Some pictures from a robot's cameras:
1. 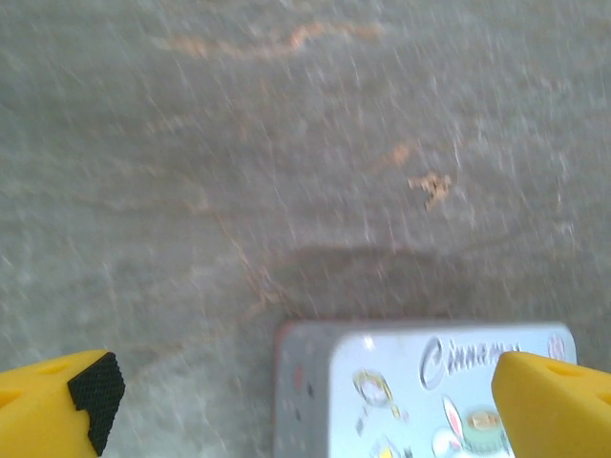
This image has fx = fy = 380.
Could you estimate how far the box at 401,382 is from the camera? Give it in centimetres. 17
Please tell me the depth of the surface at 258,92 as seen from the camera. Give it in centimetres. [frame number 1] 25
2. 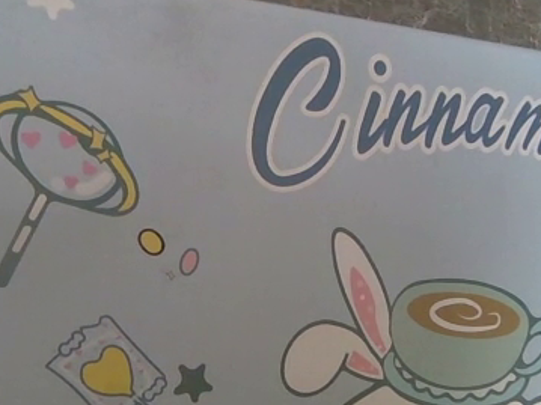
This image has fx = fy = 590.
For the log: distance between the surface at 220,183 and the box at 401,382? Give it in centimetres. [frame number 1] 15
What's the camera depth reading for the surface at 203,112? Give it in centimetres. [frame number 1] 23
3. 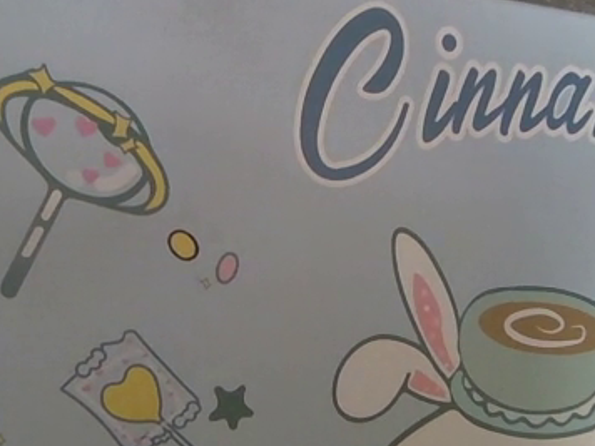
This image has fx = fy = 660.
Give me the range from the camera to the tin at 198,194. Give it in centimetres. 9
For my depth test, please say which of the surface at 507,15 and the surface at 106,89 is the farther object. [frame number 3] surface at 507,15
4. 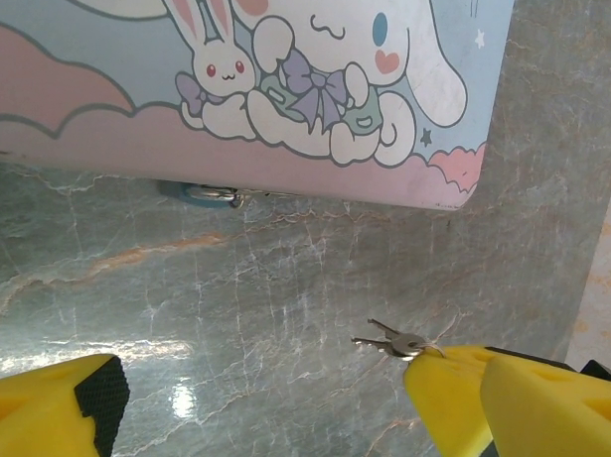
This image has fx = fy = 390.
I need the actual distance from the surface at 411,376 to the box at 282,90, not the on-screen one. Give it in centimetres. 13
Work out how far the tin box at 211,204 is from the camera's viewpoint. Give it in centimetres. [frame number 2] 9
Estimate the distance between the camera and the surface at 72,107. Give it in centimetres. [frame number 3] 8
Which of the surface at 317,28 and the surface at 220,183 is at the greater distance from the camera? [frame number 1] surface at 317,28
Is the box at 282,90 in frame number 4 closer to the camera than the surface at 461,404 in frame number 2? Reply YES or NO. YES
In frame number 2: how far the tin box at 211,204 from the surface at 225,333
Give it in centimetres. 2
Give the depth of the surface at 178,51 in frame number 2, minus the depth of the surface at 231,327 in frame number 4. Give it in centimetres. -9
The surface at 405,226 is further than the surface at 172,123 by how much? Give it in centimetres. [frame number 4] 17
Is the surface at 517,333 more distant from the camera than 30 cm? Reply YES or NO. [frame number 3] NO
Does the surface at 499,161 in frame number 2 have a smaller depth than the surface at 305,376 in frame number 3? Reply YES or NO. NO
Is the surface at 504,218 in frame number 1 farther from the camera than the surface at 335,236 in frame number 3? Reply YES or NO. YES
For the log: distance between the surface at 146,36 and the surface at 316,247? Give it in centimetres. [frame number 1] 17
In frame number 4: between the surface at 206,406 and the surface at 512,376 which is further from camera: surface at 206,406
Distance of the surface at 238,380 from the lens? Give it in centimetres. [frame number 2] 9
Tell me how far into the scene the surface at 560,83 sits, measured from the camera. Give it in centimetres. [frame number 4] 35
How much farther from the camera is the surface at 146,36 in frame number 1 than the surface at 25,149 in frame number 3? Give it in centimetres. 14
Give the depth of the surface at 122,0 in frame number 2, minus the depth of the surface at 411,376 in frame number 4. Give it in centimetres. -7
